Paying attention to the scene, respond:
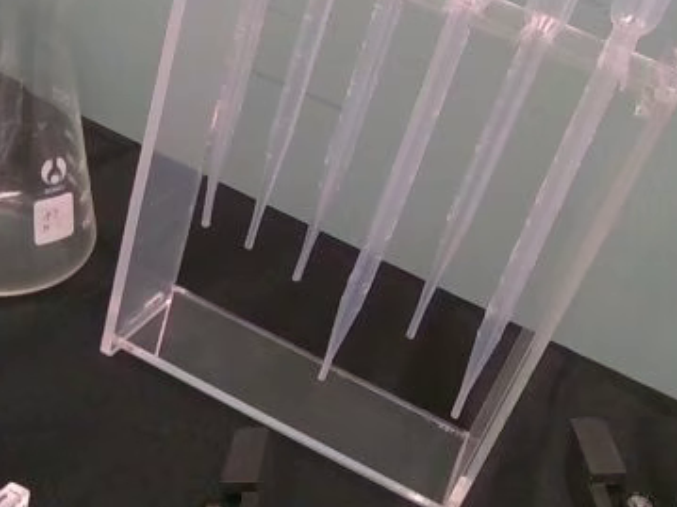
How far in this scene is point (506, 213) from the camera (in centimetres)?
66.2

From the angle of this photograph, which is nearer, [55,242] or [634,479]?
[55,242]

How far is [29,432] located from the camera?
0.901 ft

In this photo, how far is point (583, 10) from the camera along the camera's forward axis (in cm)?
57.9

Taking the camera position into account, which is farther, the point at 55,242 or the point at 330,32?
the point at 330,32

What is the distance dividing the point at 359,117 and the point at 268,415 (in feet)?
0.436

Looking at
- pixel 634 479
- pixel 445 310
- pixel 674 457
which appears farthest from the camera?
pixel 445 310

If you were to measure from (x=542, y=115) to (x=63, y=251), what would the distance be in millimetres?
432

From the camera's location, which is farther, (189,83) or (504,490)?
(504,490)

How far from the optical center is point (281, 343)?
0.346m

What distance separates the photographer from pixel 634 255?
0.645m

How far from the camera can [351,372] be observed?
34.8cm

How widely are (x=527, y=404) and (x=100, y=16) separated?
1.977 ft

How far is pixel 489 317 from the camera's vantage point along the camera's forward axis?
281 mm

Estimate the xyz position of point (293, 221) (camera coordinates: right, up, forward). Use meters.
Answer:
(-0.026, 0.020, 0.442)

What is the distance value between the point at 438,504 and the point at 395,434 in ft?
0.118

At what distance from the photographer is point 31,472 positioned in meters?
0.262

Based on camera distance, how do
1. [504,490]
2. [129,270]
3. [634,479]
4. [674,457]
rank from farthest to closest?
[674,457] → [634,479] → [504,490] → [129,270]

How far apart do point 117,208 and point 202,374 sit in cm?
13.2

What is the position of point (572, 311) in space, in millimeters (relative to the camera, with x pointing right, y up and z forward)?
(218, -54, 688)

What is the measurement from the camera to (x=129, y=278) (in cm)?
29.6

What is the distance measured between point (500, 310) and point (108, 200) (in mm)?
234

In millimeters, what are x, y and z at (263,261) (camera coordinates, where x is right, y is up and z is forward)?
(-40, -3, 402)
